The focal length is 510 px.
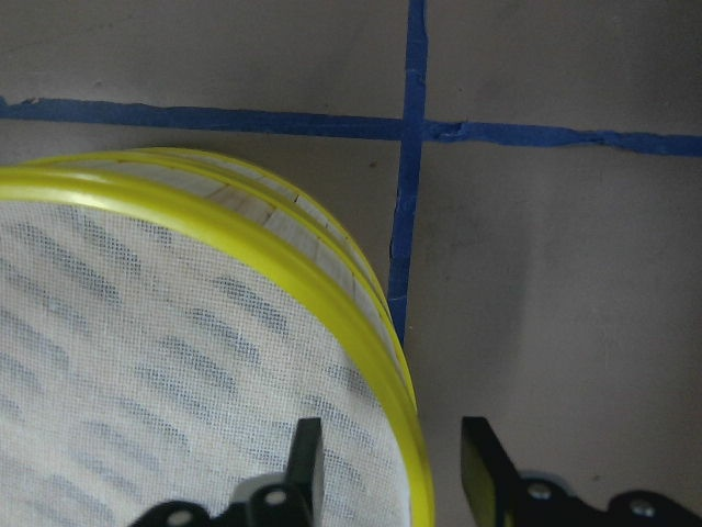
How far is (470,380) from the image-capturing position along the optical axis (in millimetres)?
272

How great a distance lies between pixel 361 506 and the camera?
183 millimetres

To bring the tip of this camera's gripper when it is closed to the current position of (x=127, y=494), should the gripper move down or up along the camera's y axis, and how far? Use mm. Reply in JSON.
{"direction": "down", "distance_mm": 27}

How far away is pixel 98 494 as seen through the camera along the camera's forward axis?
0.608ft

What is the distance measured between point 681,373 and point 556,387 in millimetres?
68

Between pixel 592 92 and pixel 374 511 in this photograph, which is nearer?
pixel 374 511

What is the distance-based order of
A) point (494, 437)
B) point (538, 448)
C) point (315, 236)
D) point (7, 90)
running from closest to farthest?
point (494, 437) < point (315, 236) < point (7, 90) < point (538, 448)

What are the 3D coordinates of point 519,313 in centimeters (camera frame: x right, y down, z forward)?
(8.5, 2.6, 26.3)

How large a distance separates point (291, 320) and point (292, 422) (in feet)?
0.13

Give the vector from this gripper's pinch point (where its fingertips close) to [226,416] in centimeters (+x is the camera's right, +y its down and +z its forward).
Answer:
(-5.6, -0.4, 1.8)

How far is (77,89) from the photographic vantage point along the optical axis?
23.1cm

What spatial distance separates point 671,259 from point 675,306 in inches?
1.02

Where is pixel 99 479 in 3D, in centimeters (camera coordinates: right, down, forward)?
(-9.2, 7.8, 18.3)

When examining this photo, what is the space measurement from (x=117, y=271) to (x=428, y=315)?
0.499 feet

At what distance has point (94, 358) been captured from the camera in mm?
172

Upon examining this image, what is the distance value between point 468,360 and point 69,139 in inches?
8.79

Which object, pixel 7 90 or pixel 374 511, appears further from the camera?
pixel 7 90

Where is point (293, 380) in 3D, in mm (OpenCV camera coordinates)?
(-21, 40, 175)

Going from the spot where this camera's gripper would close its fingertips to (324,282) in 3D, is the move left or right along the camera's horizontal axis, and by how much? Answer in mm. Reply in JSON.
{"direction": "left", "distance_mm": 20}

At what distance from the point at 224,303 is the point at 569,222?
0.17 meters

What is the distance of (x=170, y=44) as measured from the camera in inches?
8.96

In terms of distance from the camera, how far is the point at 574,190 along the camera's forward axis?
24.8 cm

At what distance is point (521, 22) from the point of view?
229mm

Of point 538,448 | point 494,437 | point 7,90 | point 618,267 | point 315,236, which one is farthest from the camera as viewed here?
point 538,448

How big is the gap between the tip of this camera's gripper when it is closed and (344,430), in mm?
23

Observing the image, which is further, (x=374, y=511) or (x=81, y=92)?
(x=81, y=92)

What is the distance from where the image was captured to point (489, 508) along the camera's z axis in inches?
5.04
